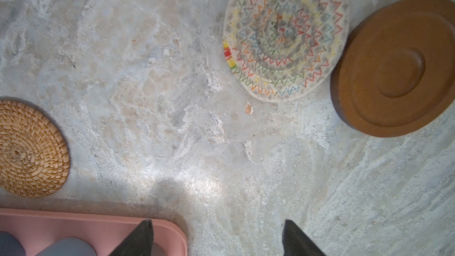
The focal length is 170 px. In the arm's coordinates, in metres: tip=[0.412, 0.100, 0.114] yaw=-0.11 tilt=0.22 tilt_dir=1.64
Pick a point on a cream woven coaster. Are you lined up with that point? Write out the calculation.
Cream woven coaster: at (21, 153)
Spot straight below the gripper: (215, 156)
Offset right in the picture ≈ -0.210 m
Offset up in the picture ≈ 0.005 m
Picture right, in the arm's axes = (cos(yaw), sin(yaw)) = (cos(-0.11), sin(-0.11)) = (0.994, -0.110)
Picture up, in the arm's axes = (-sin(yaw), cos(yaw)) = (0.110, 0.994)
Move = offset right * picture right + offset up * picture up = -0.210 * (0.994, -0.110) + 0.005 * (0.110, 0.994) = (-0.208, 0.028) m
Goal = tip + move = (0.412, 0.100) + (-0.208, 0.028) = (0.204, 0.128) m
Length of the move = sqrt((-0.208)^2 + 0.028^2) = 0.210 m
Lined up (within 0.02 m)? 0.210 >= 0.02, so no
